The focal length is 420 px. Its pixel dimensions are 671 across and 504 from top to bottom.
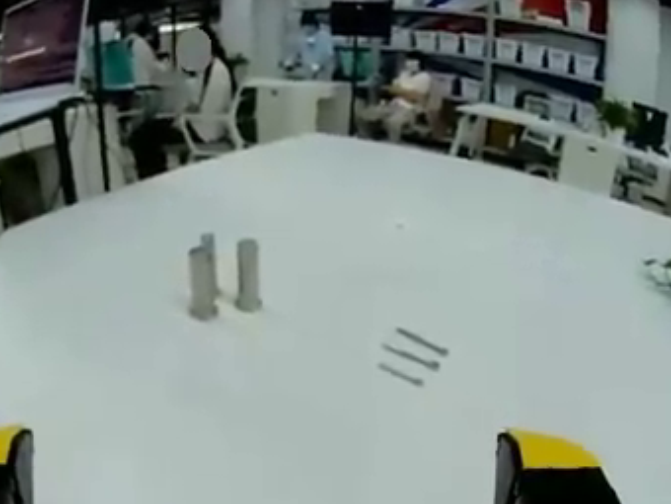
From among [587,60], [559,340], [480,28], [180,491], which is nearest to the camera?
[180,491]

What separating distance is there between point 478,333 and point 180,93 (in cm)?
241.1

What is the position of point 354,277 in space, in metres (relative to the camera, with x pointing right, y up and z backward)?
(0.021, -0.028, -0.456)

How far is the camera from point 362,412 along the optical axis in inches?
10.96

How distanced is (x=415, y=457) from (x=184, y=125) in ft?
7.923

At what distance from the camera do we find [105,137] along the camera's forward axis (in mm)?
1811

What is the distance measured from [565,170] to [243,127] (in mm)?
2793

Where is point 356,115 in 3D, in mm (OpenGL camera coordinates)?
(255, 1432, -4282)

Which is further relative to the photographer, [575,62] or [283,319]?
[575,62]

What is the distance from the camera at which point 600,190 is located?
8.102 feet

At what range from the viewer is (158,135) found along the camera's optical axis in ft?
7.630

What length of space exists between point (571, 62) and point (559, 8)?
76.8 cm

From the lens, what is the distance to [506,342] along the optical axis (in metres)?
0.365

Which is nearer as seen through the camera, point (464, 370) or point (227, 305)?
point (464, 370)

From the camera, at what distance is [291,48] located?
5.337 meters

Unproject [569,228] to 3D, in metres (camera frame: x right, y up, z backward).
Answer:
(0.429, 0.042, -0.675)

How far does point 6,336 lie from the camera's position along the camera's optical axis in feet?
0.940

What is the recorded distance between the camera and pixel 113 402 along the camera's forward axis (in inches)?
9.95

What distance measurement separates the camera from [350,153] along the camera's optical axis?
40.75 inches

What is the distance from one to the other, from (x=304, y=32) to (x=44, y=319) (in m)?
5.743

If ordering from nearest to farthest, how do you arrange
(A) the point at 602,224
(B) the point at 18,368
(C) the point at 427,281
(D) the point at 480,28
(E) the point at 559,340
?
(B) the point at 18,368 → (E) the point at 559,340 → (C) the point at 427,281 → (A) the point at 602,224 → (D) the point at 480,28

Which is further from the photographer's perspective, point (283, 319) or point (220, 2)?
point (220, 2)

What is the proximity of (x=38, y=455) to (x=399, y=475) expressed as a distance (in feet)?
0.755
